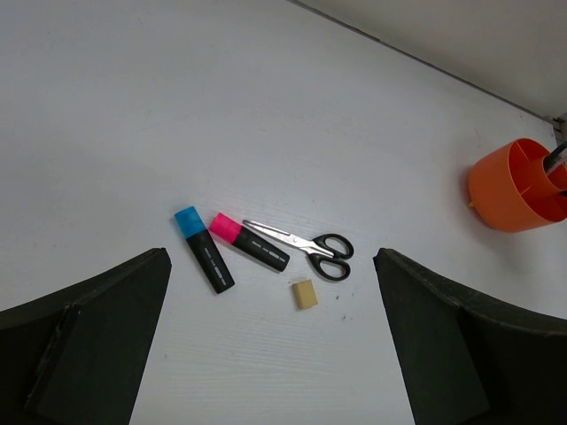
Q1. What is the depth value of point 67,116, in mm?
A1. Roughly 392 mm from the viewpoint.

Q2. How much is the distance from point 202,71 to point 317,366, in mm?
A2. The distance is about 419 mm.

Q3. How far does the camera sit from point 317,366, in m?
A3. 0.417 m or so.

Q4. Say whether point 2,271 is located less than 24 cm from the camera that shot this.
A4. no

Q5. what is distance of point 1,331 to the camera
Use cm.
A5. The camera is 6.4 cm from point 1,331.

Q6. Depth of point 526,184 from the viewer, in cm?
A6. 54.8 cm or so.

